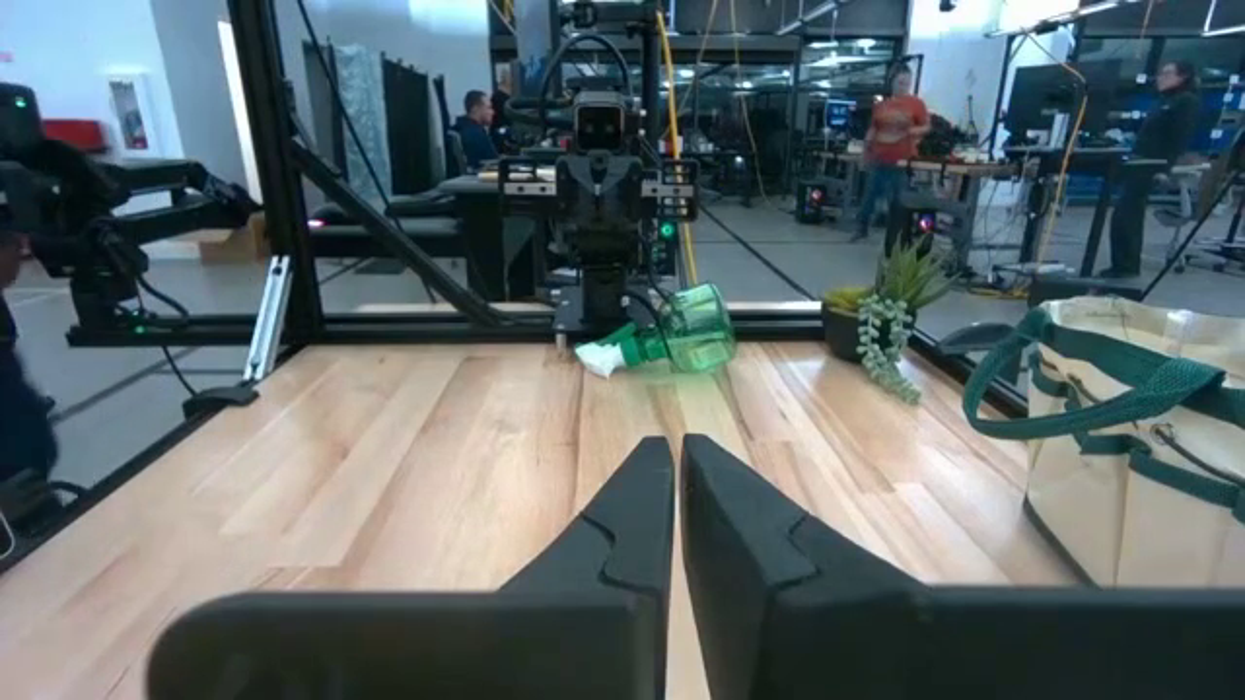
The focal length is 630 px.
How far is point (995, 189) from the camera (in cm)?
485.2
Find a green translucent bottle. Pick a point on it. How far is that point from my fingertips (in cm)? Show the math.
Where the fingertips would meet: at (677, 461), depth ≈ 10.9 cm
Green translucent bottle: at (689, 339), depth ≈ 67.6 cm
Forward = object depth - fingertip depth = 67.6 - 10.9 = 56.7 cm
Right of the fingertips ≈ 6.8 cm
Down from the fingertips ≈ -3.5 cm
Total distance = √(forward² + right² + down²) = √(56.7² + 6.8² + (-3.5)²) = 57.2 cm
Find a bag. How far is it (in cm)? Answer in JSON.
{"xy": [1131, 428], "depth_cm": 29.3}
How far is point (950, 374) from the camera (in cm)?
66.7
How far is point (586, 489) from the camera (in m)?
0.455
